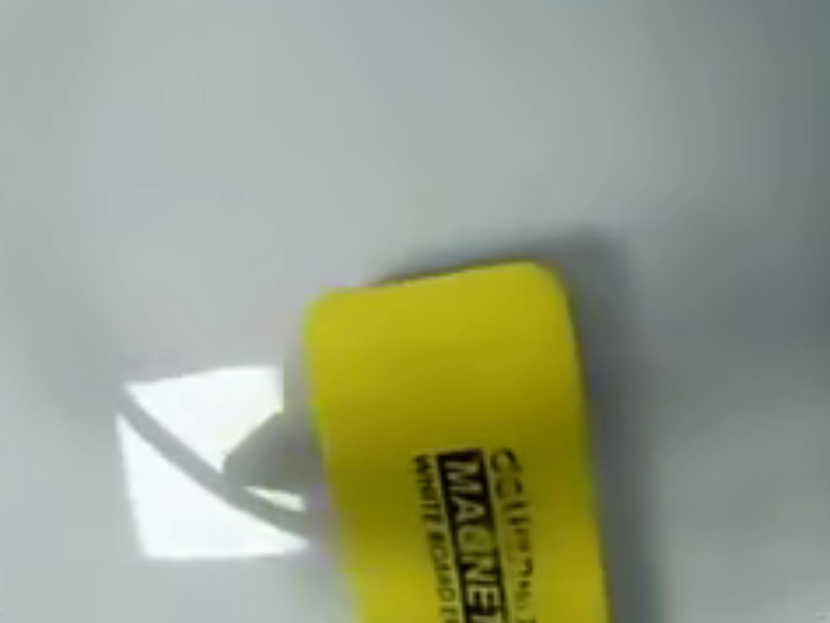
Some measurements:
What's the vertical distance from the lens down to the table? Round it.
It's 0.16 meters up.
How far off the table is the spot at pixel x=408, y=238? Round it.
Its height is 0.00 meters.
